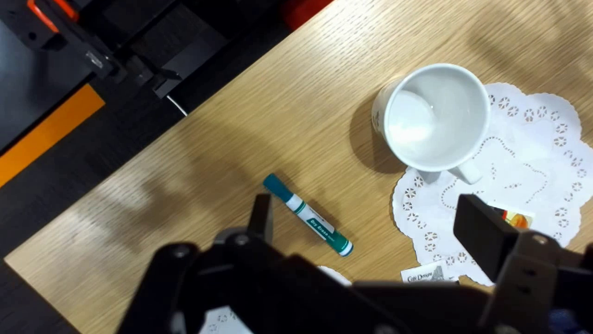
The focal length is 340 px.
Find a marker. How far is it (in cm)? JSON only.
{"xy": [340, 244], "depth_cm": 39.4}
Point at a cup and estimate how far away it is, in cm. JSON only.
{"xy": [431, 107], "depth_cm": 37.4}
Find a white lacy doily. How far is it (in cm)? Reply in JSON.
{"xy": [532, 158], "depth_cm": 39.8}
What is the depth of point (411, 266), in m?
0.424
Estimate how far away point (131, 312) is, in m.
0.083
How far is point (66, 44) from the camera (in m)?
0.338
